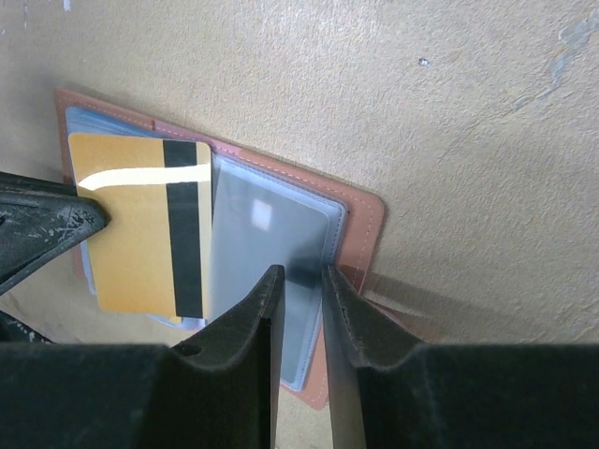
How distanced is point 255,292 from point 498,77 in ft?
0.286

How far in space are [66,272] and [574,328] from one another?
266mm

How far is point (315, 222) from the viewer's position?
0.147 m

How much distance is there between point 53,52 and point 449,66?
175mm

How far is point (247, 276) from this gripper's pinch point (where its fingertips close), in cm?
3.2

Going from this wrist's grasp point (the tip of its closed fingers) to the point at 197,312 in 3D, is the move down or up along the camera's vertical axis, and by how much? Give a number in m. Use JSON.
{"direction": "down", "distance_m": 0.024}

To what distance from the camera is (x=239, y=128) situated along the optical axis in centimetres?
15.2

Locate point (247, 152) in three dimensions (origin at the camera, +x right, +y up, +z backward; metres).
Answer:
(-0.019, 0.027, -0.153)

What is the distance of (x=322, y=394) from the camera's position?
7.03 inches

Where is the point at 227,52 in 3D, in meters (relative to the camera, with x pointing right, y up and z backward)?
(-0.025, 0.060, -0.143)

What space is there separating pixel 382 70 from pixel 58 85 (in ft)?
0.518

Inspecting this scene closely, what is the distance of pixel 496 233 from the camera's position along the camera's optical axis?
0.120 metres

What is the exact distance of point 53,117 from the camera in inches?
8.02

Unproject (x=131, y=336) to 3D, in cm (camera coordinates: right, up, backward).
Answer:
(-10.2, -6.8, -24.7)

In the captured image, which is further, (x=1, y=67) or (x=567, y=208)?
(x=1, y=67)

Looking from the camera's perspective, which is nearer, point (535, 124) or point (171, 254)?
point (535, 124)

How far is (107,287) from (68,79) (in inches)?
3.89

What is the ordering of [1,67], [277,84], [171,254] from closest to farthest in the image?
[277,84] → [171,254] → [1,67]

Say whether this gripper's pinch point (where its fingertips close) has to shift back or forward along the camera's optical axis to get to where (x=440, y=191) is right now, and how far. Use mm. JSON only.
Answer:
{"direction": "back", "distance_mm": 26}

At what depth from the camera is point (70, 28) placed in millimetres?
176

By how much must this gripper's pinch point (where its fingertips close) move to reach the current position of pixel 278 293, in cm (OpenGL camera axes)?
(-0.8, -0.4, 2.2)

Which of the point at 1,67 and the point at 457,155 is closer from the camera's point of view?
the point at 457,155

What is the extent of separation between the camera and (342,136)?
5.25 inches

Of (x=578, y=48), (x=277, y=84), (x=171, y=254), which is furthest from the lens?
(x=171, y=254)

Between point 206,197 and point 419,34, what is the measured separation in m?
0.099

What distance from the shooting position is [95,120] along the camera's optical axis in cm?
18.1

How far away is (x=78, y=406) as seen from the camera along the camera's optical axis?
3.1 cm
